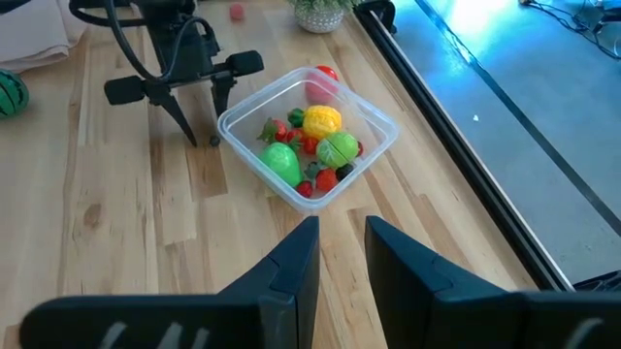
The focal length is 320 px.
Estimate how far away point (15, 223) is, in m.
0.348
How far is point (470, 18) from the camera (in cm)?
259.8
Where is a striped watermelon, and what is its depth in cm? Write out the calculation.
Location: (14, 91)
Edge pixels: (14, 74), (14, 114)
Apparent size = 114 - 74 = 40 px
True size ~ 5.2 cm
Distance = focal length * true size / apparent size = 320 * 5.2 / 40 = 41.6 cm
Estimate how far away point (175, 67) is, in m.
0.361
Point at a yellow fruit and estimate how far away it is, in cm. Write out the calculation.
Location: (322, 116)
Edge pixels: (303, 123), (341, 123)
Apparent size = 341 - 303 = 38 px
True size ~ 5.0 cm
Distance = focal length * true size / apparent size = 320 * 5.0 / 38 = 42.1 cm
